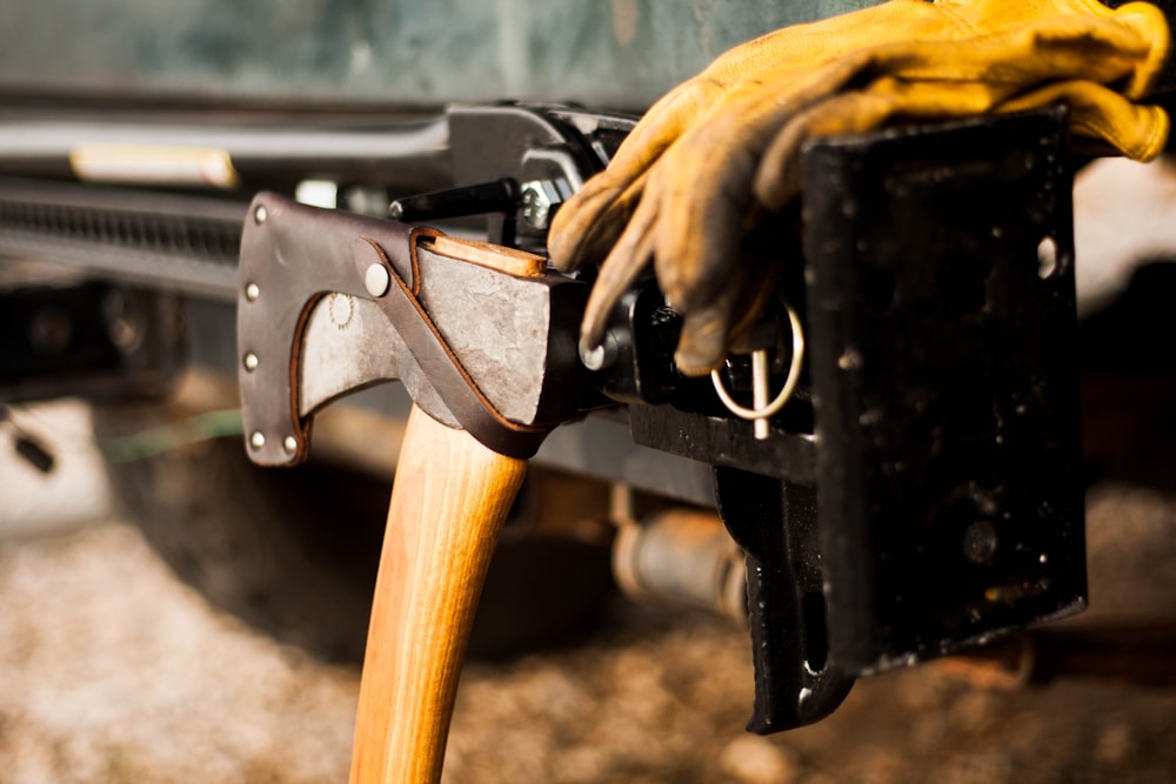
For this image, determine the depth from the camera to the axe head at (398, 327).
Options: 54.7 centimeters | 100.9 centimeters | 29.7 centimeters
100.9 centimeters
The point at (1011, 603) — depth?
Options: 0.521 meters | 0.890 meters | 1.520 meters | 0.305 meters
0.890 meters
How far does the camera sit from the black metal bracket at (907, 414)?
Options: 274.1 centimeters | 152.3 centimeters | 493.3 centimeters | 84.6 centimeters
84.6 centimeters
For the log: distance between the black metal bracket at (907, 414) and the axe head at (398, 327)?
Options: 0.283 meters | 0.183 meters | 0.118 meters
0.283 meters
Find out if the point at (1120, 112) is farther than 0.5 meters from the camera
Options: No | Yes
Yes
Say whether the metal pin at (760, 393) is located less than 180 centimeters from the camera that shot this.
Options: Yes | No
Yes
